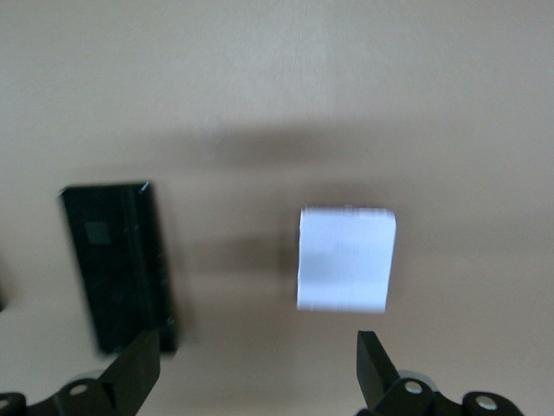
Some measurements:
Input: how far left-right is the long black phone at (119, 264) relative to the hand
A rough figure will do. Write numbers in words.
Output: Twelve centimetres to the left.
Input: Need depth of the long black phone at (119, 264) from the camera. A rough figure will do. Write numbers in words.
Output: Twenty-eight centimetres.
